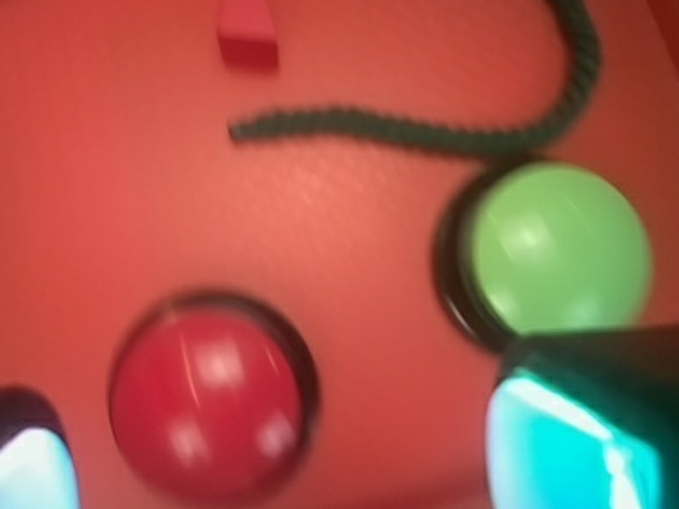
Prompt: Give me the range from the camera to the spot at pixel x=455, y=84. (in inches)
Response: 10.4 in.

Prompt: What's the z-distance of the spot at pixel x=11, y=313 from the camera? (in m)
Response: 0.240 m.

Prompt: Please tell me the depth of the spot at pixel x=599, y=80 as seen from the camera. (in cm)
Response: 27.0 cm.

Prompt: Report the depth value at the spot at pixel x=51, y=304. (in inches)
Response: 9.5 in.

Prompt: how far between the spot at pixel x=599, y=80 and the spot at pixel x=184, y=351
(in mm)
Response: 223 mm.

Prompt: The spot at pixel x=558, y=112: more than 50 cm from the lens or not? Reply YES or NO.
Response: NO.

